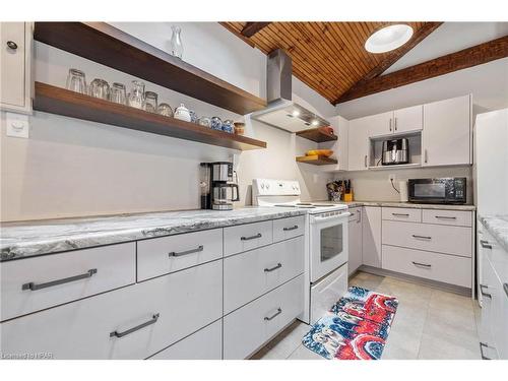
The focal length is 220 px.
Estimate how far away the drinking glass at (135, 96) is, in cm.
135.4
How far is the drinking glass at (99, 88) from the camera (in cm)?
124.2
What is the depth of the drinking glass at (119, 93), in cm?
130.4
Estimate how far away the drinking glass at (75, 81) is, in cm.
117.9
